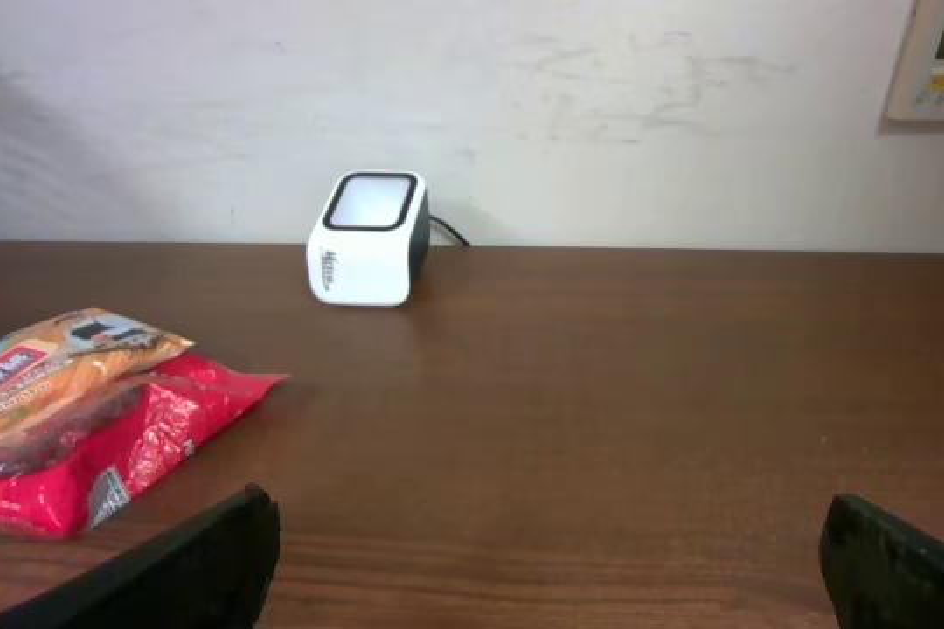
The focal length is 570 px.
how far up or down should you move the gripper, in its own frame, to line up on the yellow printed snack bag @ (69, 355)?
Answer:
Move the gripper 10.4 cm down.
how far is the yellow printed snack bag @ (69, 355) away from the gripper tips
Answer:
Something like 40.6 cm.
